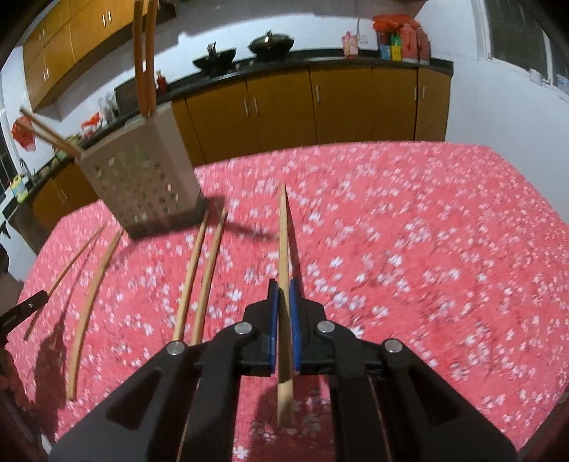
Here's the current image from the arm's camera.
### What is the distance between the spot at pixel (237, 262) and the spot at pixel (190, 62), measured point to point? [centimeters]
188.9 cm.

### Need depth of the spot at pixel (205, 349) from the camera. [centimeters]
6.2 cm.

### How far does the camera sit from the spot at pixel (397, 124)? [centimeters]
130.1 cm.

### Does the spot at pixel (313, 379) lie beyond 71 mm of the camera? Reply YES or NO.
YES.

